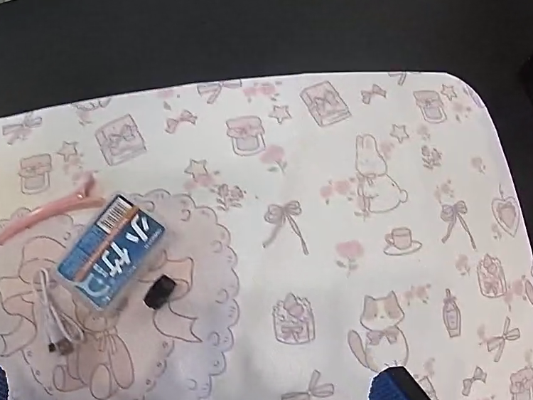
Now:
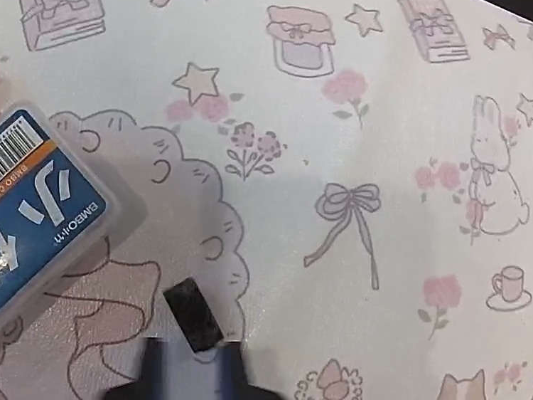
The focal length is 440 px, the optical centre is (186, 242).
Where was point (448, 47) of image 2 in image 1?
[335, 113]
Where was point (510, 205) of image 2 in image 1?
[391, 193]
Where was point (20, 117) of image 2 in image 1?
[118, 198]
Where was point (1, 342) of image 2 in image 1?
[115, 312]
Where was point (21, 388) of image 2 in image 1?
[129, 332]
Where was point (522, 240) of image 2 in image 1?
[405, 212]
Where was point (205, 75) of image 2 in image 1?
[199, 164]
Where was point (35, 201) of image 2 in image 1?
[133, 232]
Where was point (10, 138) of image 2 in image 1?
[116, 207]
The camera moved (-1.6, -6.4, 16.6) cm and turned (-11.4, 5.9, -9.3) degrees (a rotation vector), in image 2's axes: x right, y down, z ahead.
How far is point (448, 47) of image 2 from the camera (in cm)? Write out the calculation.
Match in image 1: (335, 113)
Lens distortion: too large to triangulate
Estimated depth ≈ 17.9 cm
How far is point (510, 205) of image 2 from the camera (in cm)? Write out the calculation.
Match in image 1: (391, 193)
Lens distortion: too large to triangulate
Estimated depth ≈ 17.5 cm
